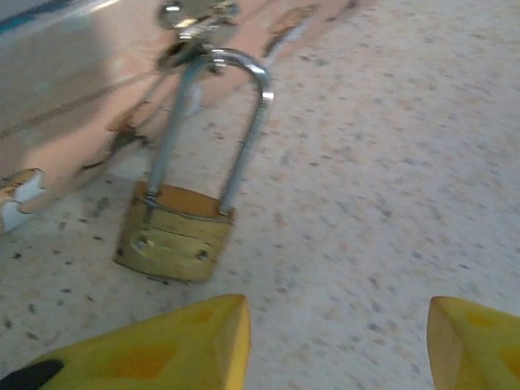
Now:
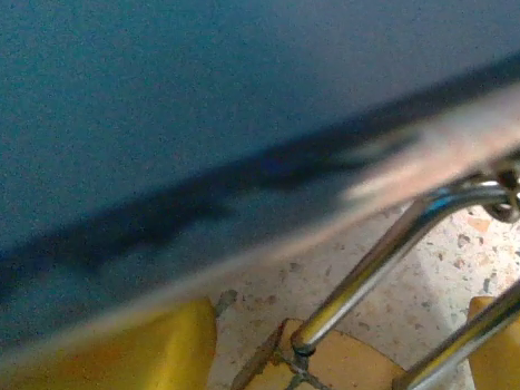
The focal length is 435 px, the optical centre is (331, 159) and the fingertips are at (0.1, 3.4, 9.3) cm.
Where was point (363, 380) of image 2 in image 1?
[194, 206]
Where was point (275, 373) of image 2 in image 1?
[136, 211]
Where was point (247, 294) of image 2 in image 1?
[115, 198]
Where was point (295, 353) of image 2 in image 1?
[146, 195]
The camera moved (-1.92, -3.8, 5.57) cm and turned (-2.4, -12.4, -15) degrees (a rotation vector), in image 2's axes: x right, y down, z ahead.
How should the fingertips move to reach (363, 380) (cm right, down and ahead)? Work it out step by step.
Same point in image 1: (194, 206)
Lens distortion: small
With the camera's turn undone = (194, 206) rotated by (2.4, 12.4, 15) degrees = (287, 163)
Disparity in y = 163 - 380 = -217 px
Pixels from centre = 163 - 159 = 4 px
Depth = (focal length · move down - pixels from centre · move ahead) / disparity = (435 · (-3.8) - 4 · 5.57) / (-217) = (-1653 - 22.28) / (-217) = -1675.28 / (-217) = 7.7 cm
Right of the camera = (x - centre x) · depth / focal length = (363 - 331) · 7.7 / 435 = 0.6 cm
Down from the camera = (y - centre y) · depth / focal length = (380 - 159) · 7.7 / 435 = 3.9 cm
Offset = (right, down, depth) - fingertips = (0.6, 3.9, 7.7) - (0.1, 3.4, 9.3) = (0.5, 0.5, -1.6) cm
Between the fingers? yes
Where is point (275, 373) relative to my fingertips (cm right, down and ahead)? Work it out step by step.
Same point in image 1: (136, 211)
Lens distortion: small
With the camera's turn undone = (136, 211) rotated by (2.4, 12.4, 15) degrees = (236, 153)
Disparity in y = 153 - 373 = -220 px
Pixels from centre = 153 - 159 = -6 px
Depth = (focal length · move down - pixels from centre · move ahead) / disparity = (435 · (-3.8) - (-6) · 5.57) / (-220) = (-1653 - (-33.42)) / (-220) = -1619.58 / (-220) = 7.4 cm
Right of the camera = (x - centre x) · depth / focal length = (275 - 331) · 7.4 / 435 = -1.0 cm
Down from the camera = (y - centre y) · depth / focal length = (373 - 159) · 7.4 / 435 = 3.6 cm
Offset = (right, down, depth) - fingertips = (-1.0, 3.6, 7.4) - (0.1, 3.4, 9.3) = (-1.1, 0.2, -1.9) cm
Between the fingers? yes
